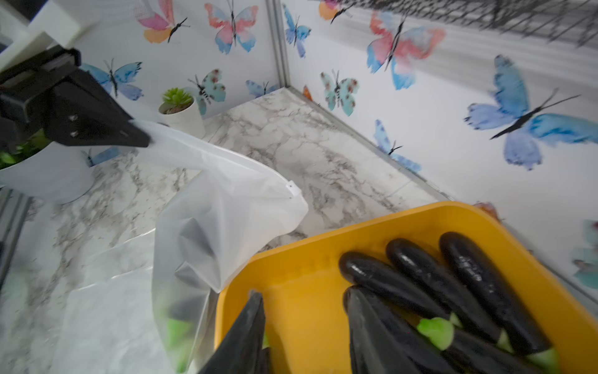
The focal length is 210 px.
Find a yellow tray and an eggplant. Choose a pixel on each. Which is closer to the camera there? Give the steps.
Yellow tray: pixel (293, 273), depth ≈ 29.8 cm
Eggplant: pixel (474, 269), depth ≈ 24.7 cm
Compare the depths: 24.7 < 29.8
Closer: eggplant
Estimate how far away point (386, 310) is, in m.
0.237
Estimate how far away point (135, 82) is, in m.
0.547
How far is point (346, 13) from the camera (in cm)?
42.1
